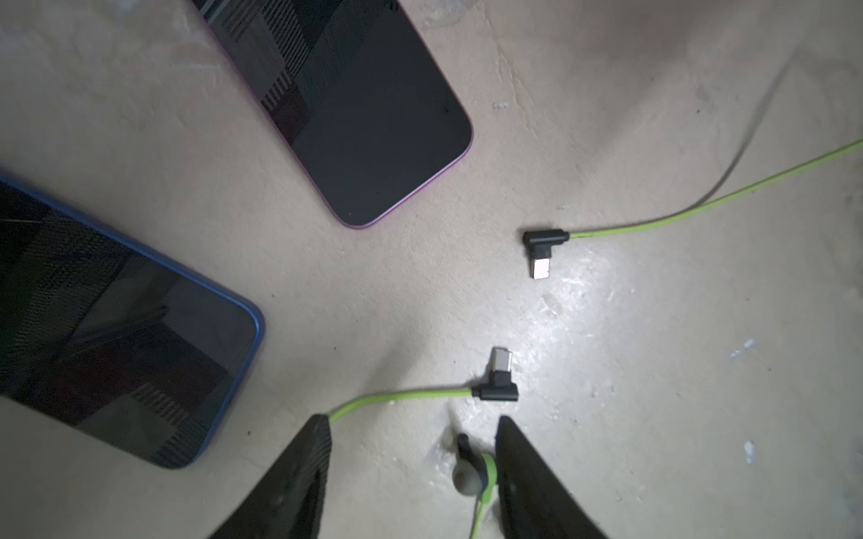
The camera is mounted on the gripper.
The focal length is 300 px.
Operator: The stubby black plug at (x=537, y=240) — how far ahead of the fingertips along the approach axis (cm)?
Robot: Estimated 6.0 centimetres.
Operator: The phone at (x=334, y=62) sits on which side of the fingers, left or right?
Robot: Left!
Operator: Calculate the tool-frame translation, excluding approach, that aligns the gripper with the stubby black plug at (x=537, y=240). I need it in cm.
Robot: The in-plane displacement from the gripper axis to the stubby black plug at (x=537, y=240) amounts to 5.3 centimetres right and 3.6 centimetres up.
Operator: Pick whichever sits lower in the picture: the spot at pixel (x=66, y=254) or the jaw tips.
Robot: In the picture, the jaw tips appear lower than the spot at pixel (x=66, y=254).
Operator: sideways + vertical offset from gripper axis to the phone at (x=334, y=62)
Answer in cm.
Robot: The alignment correction needed for the phone at (x=334, y=62) in the end effector's frame is 3.4 centimetres left and 10.0 centimetres up.
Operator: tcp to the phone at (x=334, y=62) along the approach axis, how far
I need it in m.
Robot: Approximately 0.082 metres.
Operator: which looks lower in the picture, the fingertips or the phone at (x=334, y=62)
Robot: In the picture, the fingertips appear lower than the phone at (x=334, y=62).
